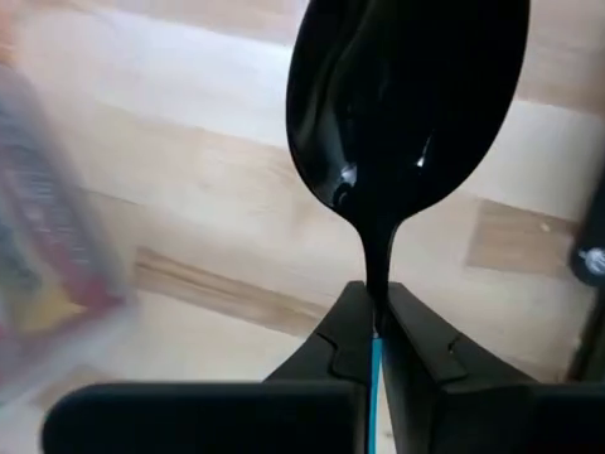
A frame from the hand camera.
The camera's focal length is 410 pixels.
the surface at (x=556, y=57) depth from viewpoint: 0.161 m
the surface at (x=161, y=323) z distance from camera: 0.224 m
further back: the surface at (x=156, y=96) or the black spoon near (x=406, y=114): The surface at (x=156, y=96)
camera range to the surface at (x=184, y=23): 0.196 m
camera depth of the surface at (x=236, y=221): 0.205 m
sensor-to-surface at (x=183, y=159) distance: 0.207 m
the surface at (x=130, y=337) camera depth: 0.230 m
